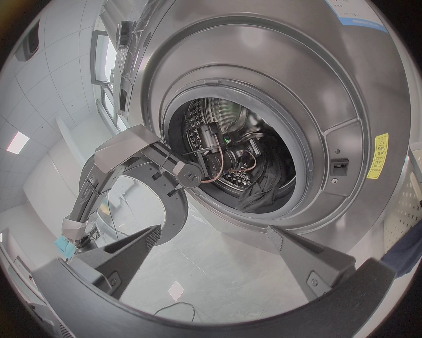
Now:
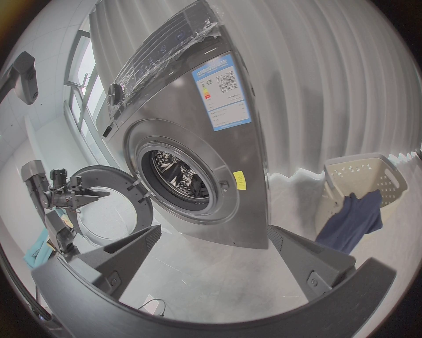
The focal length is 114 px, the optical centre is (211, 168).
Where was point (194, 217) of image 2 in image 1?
[248, 221]
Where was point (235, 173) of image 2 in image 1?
[377, 139]
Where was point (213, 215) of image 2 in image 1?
[285, 220]
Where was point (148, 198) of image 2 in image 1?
[181, 190]
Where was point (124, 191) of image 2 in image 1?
[148, 180]
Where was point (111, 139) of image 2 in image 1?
[130, 111]
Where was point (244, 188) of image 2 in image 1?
[376, 176]
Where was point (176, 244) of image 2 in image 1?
[213, 245]
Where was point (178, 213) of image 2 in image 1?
[221, 212]
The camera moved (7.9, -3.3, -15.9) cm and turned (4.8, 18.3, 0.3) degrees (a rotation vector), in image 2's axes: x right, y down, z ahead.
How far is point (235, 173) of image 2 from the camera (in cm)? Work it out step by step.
Same point in image 1: (377, 139)
Lens distortion: too large to triangulate
Depth by eye ≈ 24.7 cm
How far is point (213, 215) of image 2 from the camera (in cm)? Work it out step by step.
Same point in image 1: (285, 220)
Lens distortion: too large to triangulate
Depth by eye ≈ 40.5 cm
